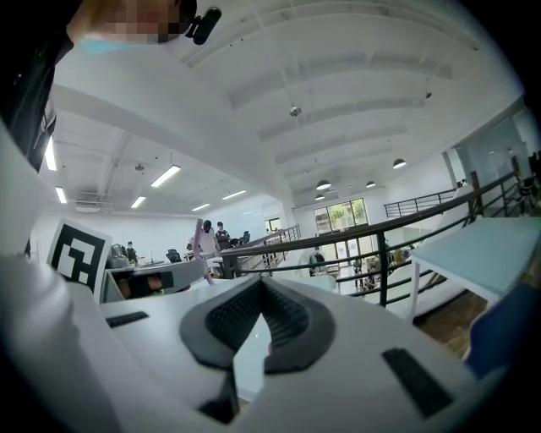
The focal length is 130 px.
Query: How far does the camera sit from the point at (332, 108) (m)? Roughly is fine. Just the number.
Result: 2.5
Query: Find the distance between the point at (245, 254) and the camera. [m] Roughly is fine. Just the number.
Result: 1.3
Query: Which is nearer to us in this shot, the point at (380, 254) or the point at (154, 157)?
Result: point at (380, 254)
